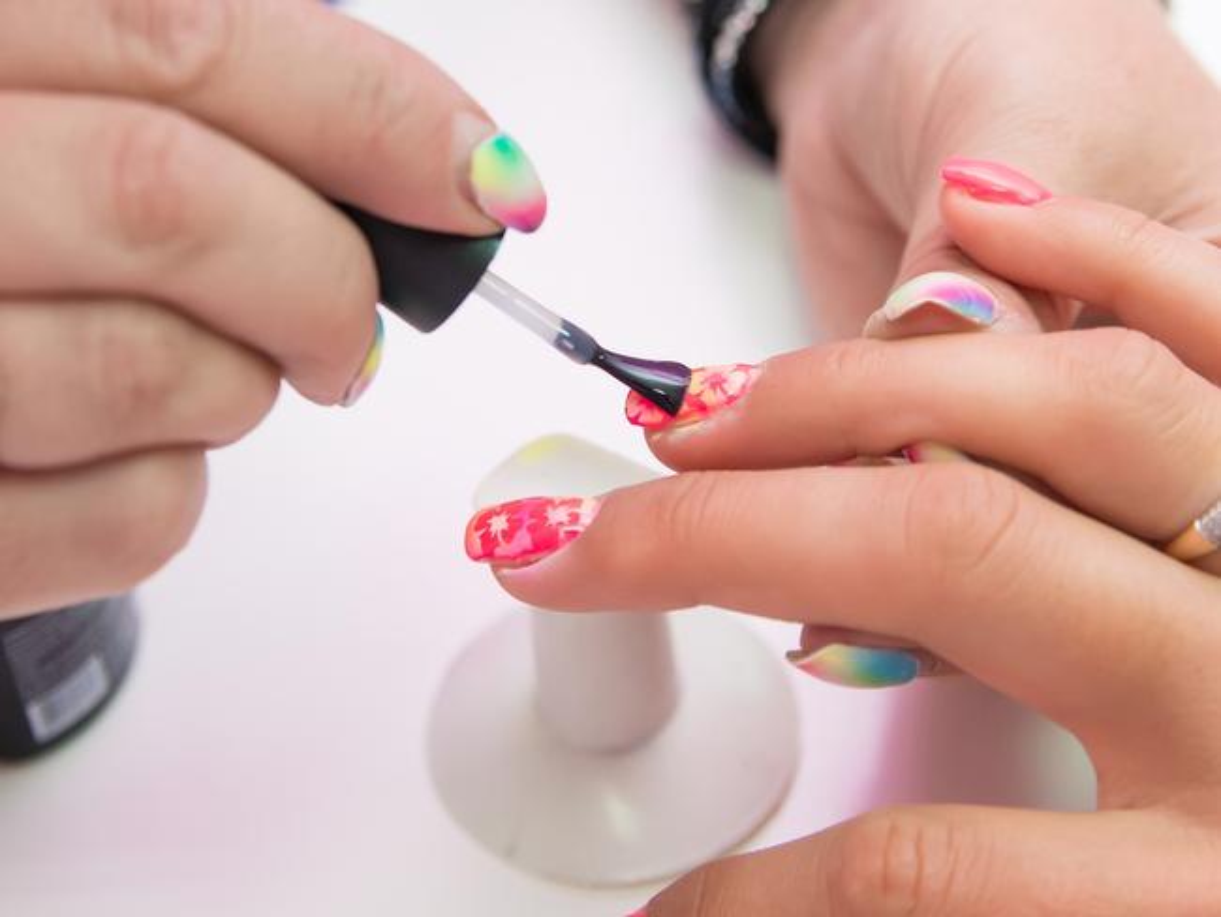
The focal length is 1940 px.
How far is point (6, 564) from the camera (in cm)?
15.7
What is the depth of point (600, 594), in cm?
16.8
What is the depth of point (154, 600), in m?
0.212
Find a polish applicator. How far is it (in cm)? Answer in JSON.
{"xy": [463, 273], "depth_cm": 15.9}
